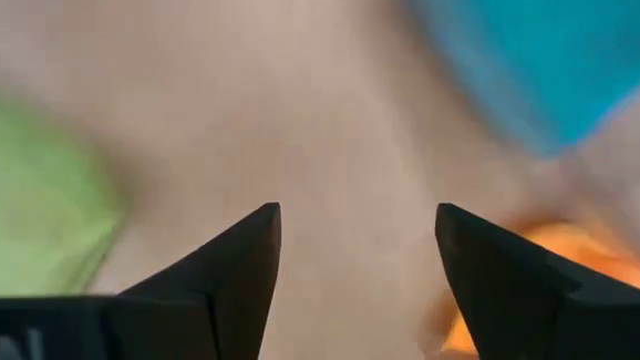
* **the green towel at column 47, row 199 approach-axis distance ahead of gripper:** 4.6 inches
* **the green towel at column 47, row 199 side-to-side offset from the jaws:** left by 7.8 inches
